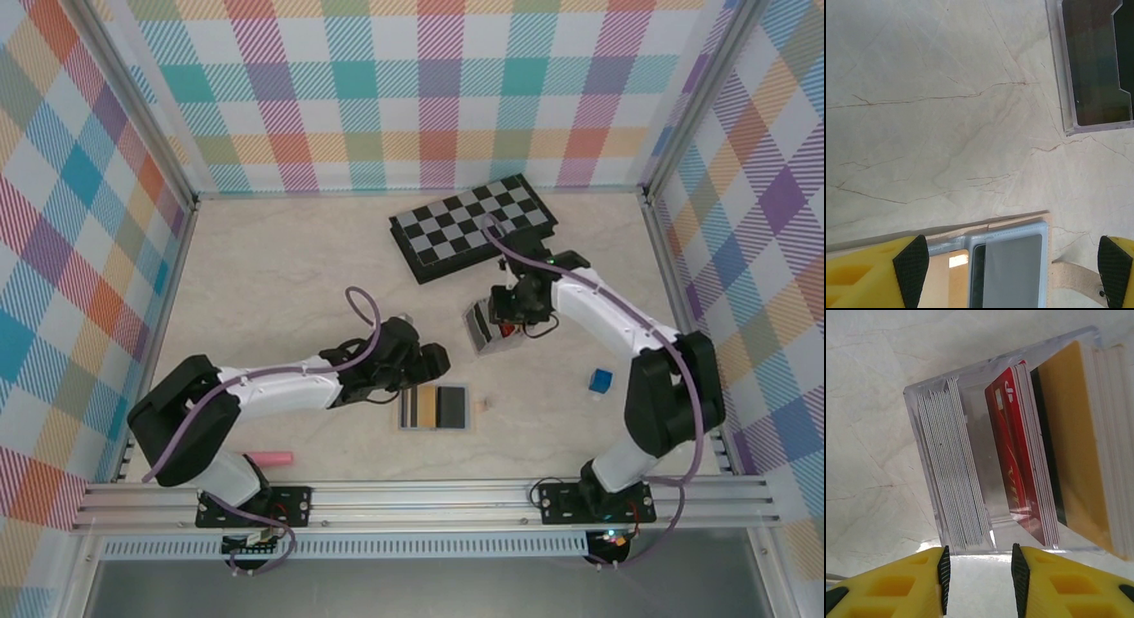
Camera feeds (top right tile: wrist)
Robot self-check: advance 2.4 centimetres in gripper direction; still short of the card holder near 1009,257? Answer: yep
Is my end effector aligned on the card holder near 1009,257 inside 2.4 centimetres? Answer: nope
